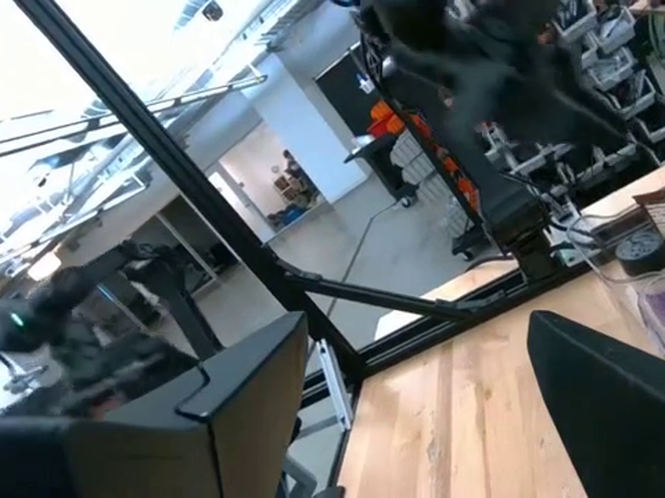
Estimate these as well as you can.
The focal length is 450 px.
Of the spot at pixel (442, 332) and the spot at pixel (459, 287), the camera is closer to the spot at pixel (442, 332).
Depth-wise, of the spot at pixel (374, 443) and the spot at pixel (75, 170), the nearer is the spot at pixel (374, 443).
The distance from the spot at pixel (459, 287) to the spot at pixel (374, 443) is 0.33m.
The picture puts the spot at pixel (330, 177) at a depth of 5.56m.
The picture puts the spot at pixel (82, 202) at a depth of 5.06m.
The spot at pixel (148, 206) appears at a camera distance of 5.18m.
